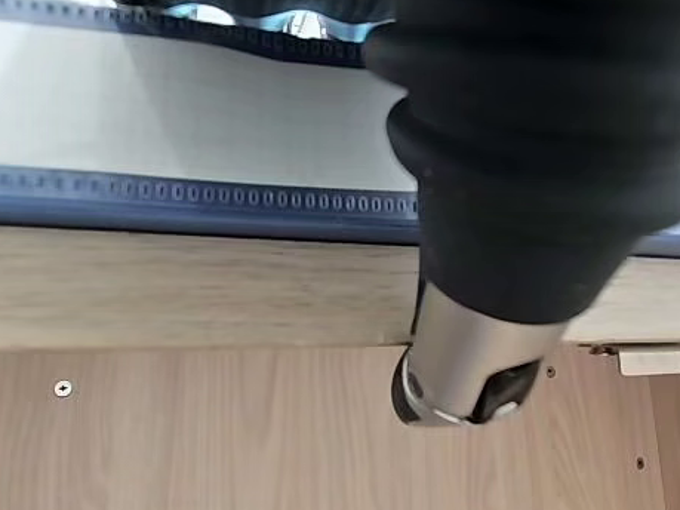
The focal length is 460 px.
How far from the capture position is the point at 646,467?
406 mm

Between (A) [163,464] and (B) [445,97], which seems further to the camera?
(A) [163,464]

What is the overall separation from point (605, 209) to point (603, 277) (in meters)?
0.021

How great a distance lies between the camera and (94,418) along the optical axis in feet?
0.934

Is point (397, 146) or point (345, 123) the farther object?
point (345, 123)

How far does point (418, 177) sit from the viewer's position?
7.6 centimetres

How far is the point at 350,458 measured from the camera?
329mm

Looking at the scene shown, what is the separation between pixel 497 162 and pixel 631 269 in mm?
103

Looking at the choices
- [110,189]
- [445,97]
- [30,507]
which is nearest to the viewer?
[445,97]

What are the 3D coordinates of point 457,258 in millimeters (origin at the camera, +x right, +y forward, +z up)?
(19, 80, -1)

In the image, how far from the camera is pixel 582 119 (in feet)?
0.176

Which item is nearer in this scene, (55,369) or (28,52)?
(28,52)

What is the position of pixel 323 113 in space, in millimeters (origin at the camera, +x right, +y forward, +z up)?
(-4, 109, 33)

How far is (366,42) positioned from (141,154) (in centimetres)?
5.7

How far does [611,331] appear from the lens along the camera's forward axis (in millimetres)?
139

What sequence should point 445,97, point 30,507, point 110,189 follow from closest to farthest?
point 445,97
point 110,189
point 30,507

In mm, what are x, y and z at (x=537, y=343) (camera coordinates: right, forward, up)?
(36, 88, -16)

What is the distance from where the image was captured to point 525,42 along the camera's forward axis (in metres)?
0.054

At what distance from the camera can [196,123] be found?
4.08 inches

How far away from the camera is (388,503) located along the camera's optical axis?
333mm

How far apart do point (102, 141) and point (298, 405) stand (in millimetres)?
261

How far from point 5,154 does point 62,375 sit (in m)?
0.239

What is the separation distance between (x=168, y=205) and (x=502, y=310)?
69 mm
